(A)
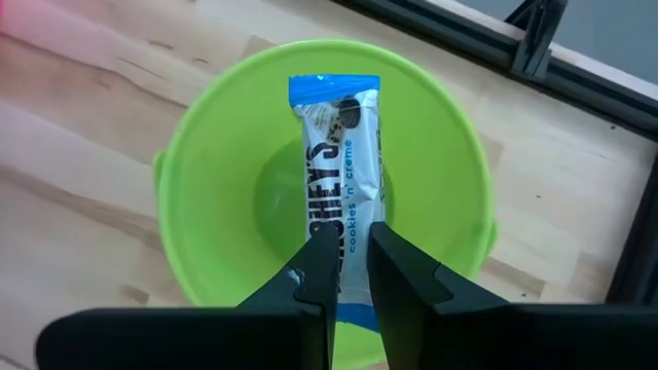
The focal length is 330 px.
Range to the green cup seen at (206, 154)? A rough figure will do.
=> approx. 7 inches
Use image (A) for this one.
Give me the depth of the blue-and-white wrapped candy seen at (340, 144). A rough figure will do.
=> approx. 4 inches
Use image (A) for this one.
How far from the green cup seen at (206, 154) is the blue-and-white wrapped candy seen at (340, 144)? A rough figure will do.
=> approx. 4 inches
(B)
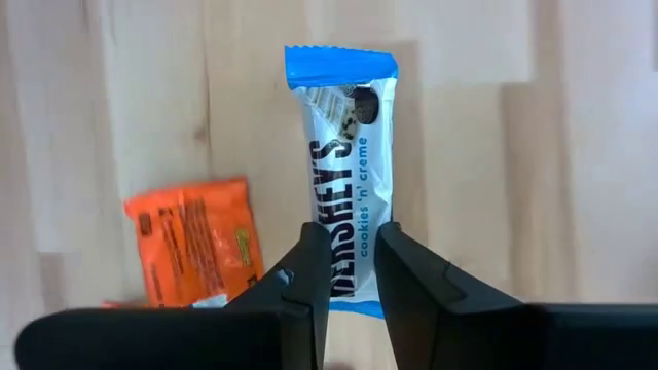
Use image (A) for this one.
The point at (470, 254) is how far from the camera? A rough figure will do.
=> approx. 6 inches
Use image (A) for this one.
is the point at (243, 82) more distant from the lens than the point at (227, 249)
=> no
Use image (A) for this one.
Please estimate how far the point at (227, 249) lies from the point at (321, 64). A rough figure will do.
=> approx. 5 inches
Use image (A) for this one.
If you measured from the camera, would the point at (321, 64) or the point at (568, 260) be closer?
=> the point at (321, 64)
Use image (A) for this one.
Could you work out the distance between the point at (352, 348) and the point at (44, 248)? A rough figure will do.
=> approx. 10 inches
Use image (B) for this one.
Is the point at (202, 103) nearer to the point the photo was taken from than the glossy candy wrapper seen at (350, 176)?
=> no
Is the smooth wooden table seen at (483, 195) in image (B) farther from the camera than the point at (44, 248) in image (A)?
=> no
